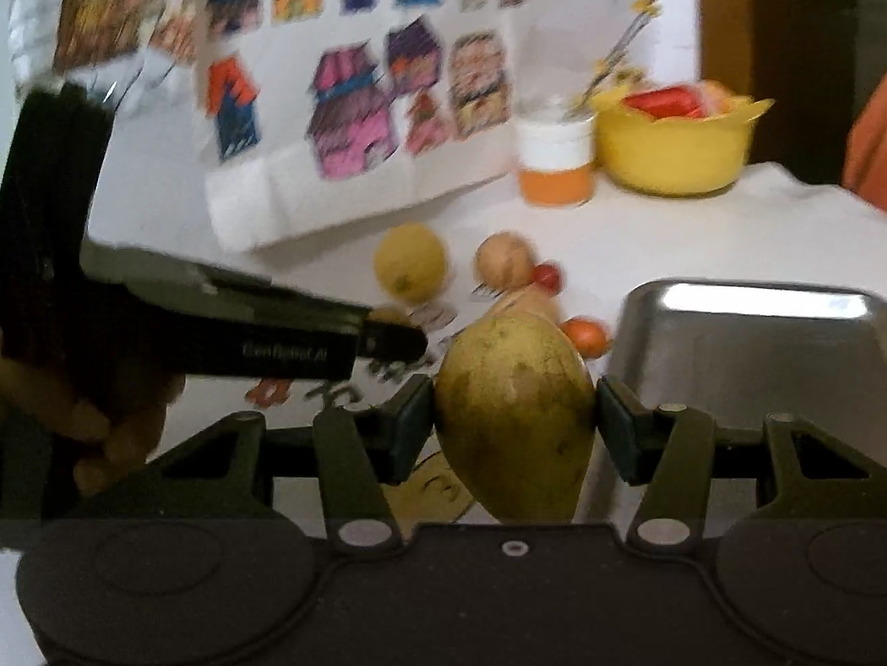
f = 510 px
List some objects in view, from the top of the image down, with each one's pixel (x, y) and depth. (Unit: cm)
- red cherry tomato: [675, 101]; 48.7 cm
- white and orange cup: [556, 142]; 48.8 cm
- yellow plastic basket: [674, 157]; 48.9 cm
- yellow lemon: [411, 260]; 35.7 cm
- red cherry tomato: [548, 275]; 37.4 cm
- orange cherry tomato: [591, 339]; 30.0 cm

